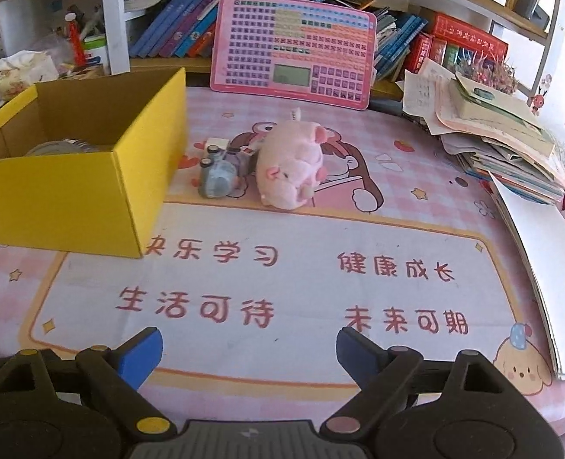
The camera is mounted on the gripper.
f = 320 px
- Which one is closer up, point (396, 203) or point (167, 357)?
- point (167, 357)
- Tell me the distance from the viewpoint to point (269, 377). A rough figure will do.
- about 226 mm
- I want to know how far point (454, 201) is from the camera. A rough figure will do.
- about 431 mm
